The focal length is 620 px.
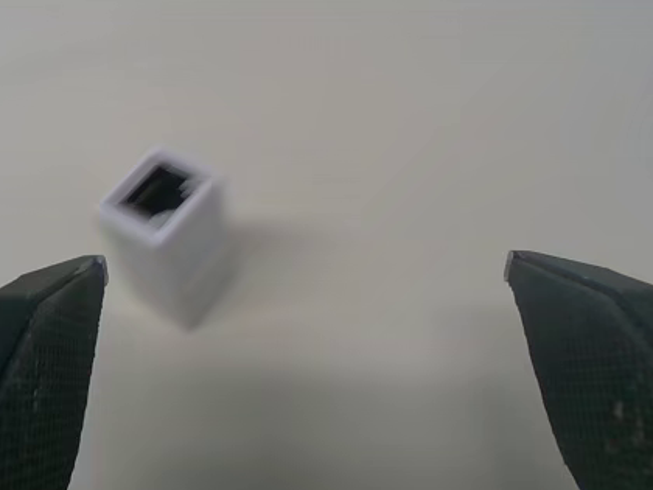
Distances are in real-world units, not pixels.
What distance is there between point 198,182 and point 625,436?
0.074 meters

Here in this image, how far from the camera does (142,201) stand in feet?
0.356

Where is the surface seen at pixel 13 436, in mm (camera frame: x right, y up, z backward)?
(-33, -21, -62)

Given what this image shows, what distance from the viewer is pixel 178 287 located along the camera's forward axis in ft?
0.366

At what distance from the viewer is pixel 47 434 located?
72 mm

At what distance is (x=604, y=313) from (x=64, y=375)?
0.226ft

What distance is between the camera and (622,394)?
76 mm

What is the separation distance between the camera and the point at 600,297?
79 mm

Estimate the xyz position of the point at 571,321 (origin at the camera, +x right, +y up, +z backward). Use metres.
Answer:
(0.032, -0.010, -0.085)

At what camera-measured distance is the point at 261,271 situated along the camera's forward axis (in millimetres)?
134

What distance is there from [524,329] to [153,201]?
2.64 inches

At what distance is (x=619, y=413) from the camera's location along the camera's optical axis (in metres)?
0.076

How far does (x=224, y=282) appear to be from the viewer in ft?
0.433

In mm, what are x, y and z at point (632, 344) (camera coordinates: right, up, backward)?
(35, -11, -74)

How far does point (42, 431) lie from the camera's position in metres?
0.070
